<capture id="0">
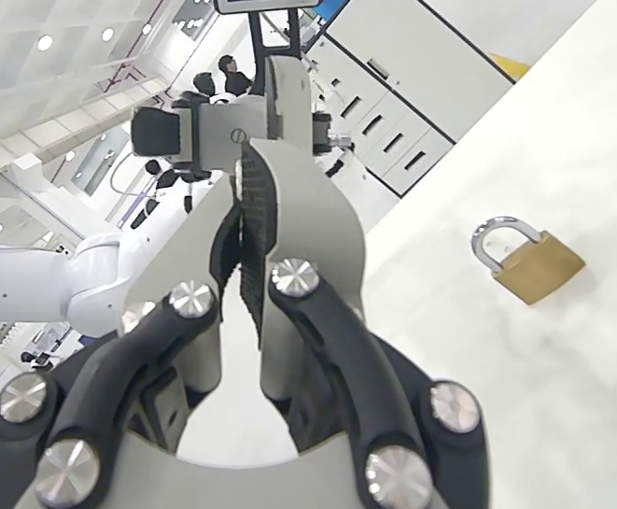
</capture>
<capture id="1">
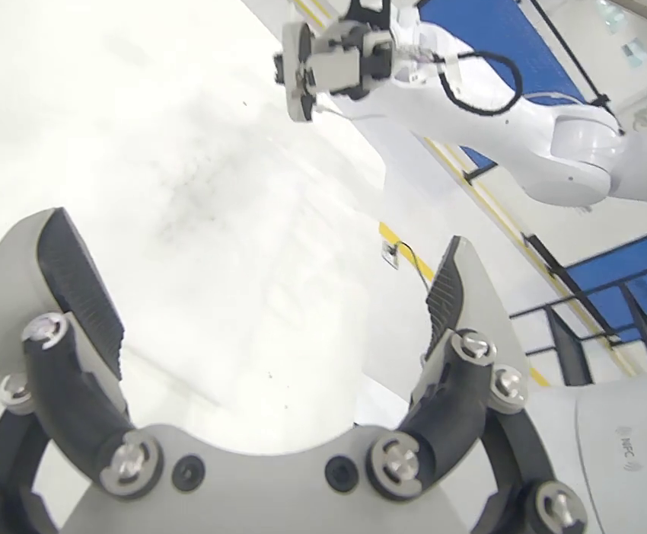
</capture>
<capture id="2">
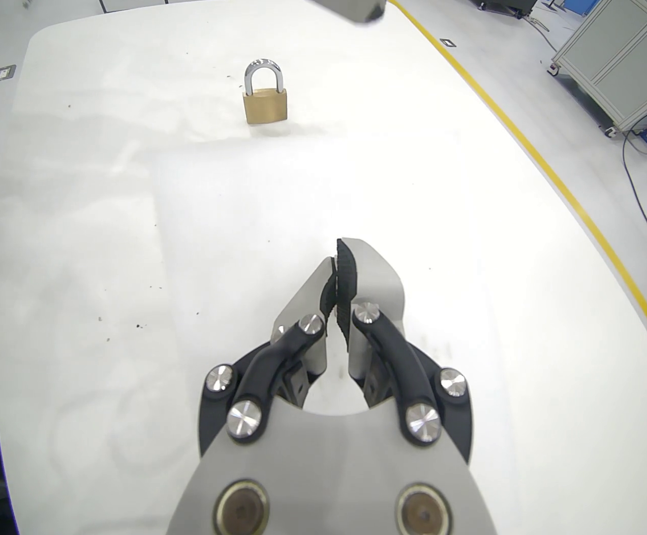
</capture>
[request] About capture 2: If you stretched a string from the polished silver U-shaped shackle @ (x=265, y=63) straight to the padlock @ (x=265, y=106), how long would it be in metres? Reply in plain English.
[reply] The distance separating the polished silver U-shaped shackle @ (x=265, y=63) and the padlock @ (x=265, y=106) is roughly 0.04 meters.
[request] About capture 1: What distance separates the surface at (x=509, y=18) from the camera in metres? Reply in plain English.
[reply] The depth of the surface at (x=509, y=18) is 2.46 meters.
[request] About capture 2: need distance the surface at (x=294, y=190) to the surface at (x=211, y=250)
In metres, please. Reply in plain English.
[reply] In the real scene, the surface at (x=294, y=190) and the surface at (x=211, y=250) are separated by 0.09 meters, point to point.
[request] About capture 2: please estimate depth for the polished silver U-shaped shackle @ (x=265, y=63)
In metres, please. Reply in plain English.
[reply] Measured from the camera, the polished silver U-shaped shackle @ (x=265, y=63) is 0.22 meters away.
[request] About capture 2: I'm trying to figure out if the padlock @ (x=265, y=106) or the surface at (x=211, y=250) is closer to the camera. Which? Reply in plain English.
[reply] For the padlock @ (x=265, y=106) versus the surface at (x=211, y=250), closer to the camera is the surface at (x=211, y=250).
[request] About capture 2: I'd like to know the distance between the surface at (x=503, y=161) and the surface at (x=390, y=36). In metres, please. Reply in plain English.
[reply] The distance from the surface at (x=503, y=161) to the surface at (x=390, y=36) is 0.29 meters.
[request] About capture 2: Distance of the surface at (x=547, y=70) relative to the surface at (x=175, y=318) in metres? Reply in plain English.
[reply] The vector from the surface at (x=175, y=318) to the surface at (x=547, y=70) has a length of 3.45 meters.
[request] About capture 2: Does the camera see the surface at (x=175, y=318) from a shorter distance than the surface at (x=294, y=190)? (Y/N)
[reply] Y.
